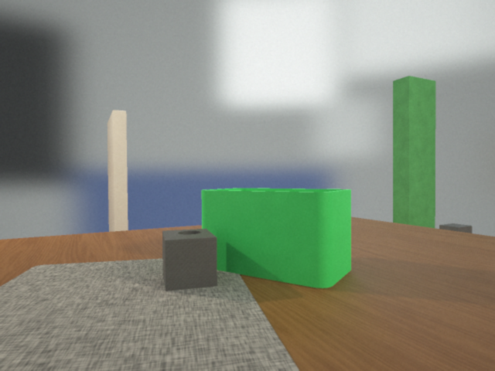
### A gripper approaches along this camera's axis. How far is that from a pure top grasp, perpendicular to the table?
89°.

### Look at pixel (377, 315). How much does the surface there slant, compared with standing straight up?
90°.

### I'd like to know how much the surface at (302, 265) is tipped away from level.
90°.

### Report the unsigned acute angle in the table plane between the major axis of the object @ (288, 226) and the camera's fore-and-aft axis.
58°.

